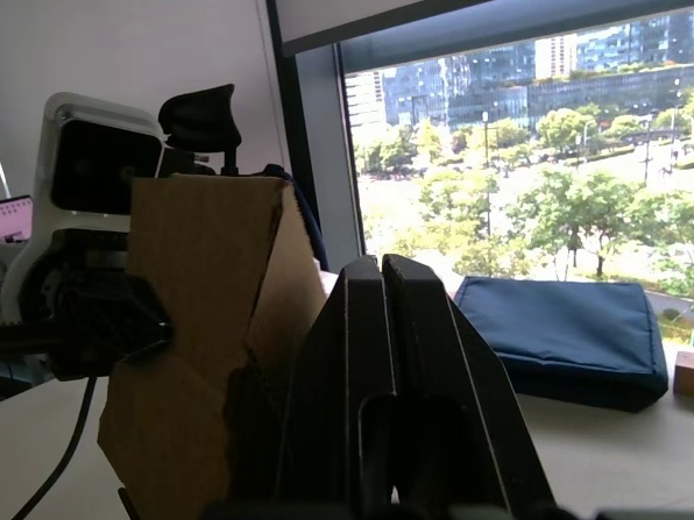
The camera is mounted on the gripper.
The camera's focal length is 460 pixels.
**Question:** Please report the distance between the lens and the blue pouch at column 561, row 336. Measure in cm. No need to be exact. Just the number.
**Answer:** 45

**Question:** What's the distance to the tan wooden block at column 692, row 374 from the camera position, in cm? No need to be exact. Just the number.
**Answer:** 41

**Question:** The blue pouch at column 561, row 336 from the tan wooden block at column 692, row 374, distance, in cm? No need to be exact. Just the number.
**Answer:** 11

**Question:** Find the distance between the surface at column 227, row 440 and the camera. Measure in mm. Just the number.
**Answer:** 86

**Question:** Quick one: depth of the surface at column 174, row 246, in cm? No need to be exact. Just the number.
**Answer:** 12

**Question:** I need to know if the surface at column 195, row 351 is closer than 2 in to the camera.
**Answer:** No.

